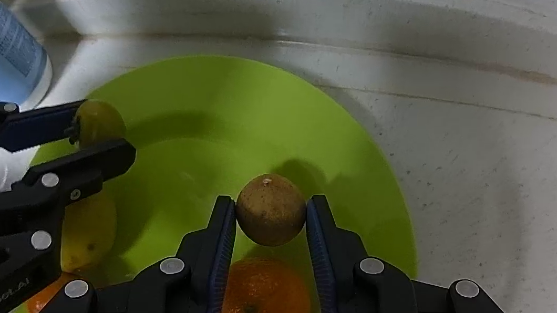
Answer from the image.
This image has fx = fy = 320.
The yellow-green fruit at (89, 227) sits, compared with the brown fruit at (270, 202), to the left in the photo.
the depth move for the green plate at (208, 122) to reach the brown fruit at (270, 202), relative to the camera, is closer
In the photo, the yellow-green fruit at (89, 227) appears, relative to the green plate at (208, 122), more to the left.
